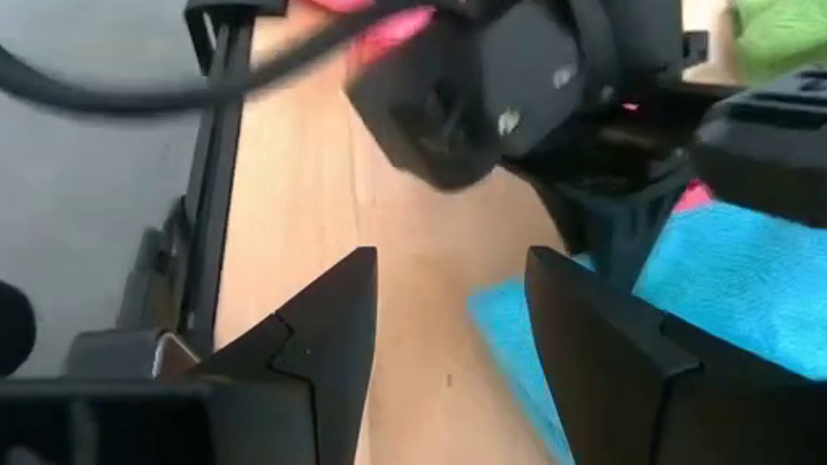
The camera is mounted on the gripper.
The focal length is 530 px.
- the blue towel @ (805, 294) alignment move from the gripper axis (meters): right 0.15, then down 0.07
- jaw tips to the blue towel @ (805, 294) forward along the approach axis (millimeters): 91
